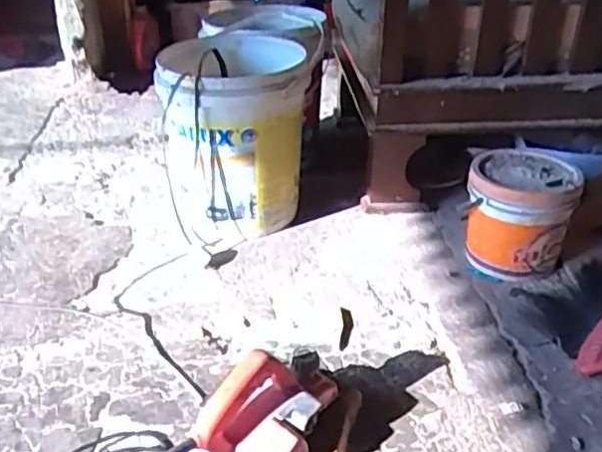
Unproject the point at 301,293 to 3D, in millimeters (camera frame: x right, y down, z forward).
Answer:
(0, 129, 1283)

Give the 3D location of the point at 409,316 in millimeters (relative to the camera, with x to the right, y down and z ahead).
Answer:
(198, 165, 1233)

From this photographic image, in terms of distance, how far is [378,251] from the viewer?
141.5 cm

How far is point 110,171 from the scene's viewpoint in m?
1.77

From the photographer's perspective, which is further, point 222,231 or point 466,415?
point 222,231

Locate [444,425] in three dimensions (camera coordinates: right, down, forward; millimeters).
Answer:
(212, 296, 1000)

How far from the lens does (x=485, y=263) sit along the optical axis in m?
1.33

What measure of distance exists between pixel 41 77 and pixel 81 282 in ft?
5.25

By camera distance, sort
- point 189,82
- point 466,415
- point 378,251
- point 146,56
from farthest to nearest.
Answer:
point 146,56, point 378,251, point 189,82, point 466,415

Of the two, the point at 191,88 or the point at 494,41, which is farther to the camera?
the point at 494,41

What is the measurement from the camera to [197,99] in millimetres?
1278

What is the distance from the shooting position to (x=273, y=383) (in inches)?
35.87

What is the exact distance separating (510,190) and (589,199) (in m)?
0.34

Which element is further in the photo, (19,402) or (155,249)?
(155,249)

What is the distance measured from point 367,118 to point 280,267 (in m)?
0.39

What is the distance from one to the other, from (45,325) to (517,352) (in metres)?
0.82

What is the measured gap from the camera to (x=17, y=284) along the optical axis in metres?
1.29

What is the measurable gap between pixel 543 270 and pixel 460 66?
0.47m

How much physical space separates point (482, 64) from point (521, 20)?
114 millimetres

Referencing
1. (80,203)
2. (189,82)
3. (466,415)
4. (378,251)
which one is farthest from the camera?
(80,203)

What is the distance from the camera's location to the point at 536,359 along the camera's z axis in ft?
3.70

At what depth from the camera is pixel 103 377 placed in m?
1.08

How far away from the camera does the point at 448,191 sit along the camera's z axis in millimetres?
1591
